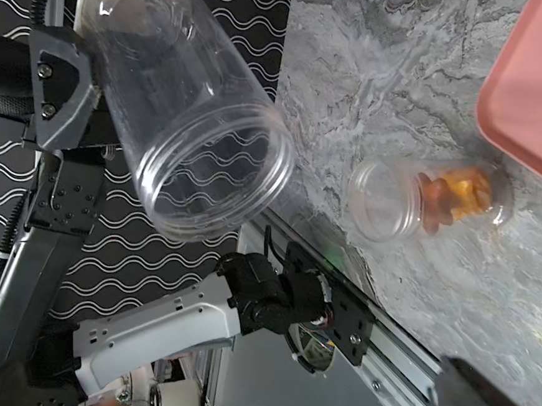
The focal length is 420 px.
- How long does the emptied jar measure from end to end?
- Roughly 14.8 cm.
